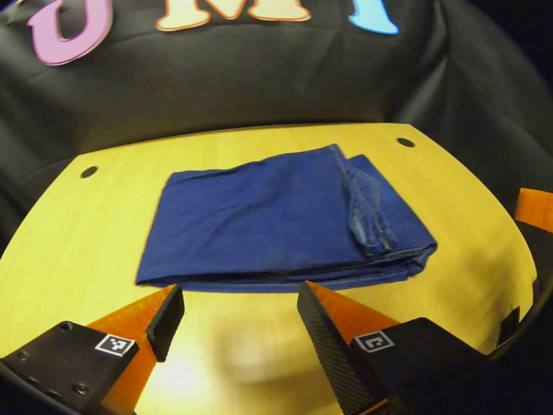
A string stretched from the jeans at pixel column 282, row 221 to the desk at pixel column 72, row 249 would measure 326 mm.
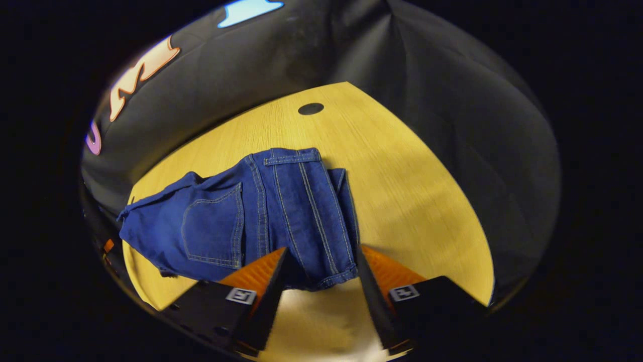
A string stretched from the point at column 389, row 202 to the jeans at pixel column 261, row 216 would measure 144 mm.
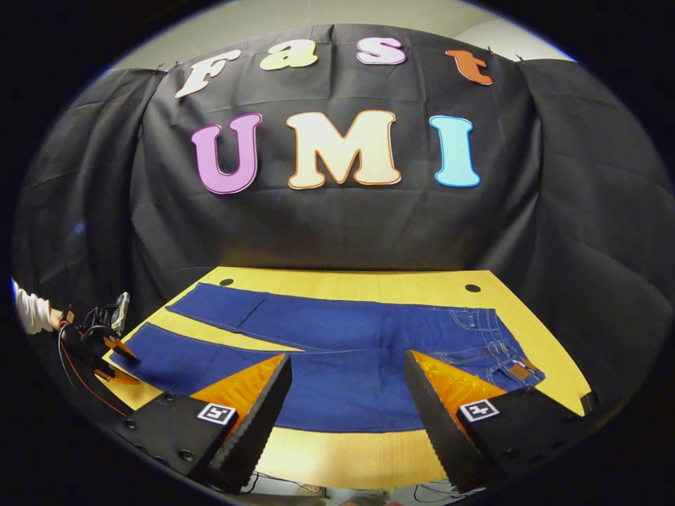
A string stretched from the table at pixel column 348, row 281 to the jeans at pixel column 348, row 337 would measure 301 mm.
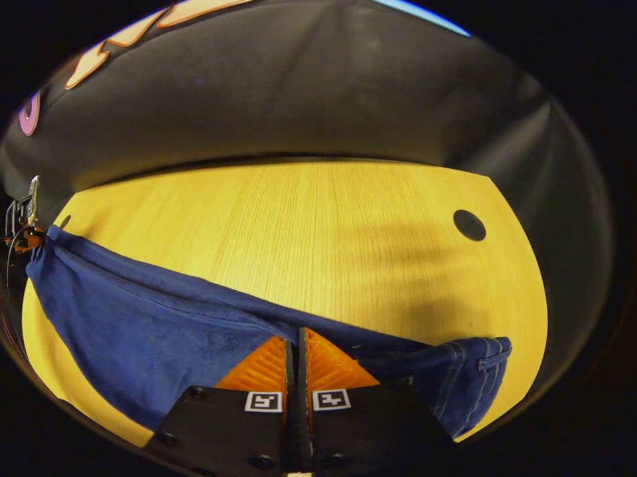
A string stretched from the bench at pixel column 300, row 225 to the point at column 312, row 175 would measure 101 mm.
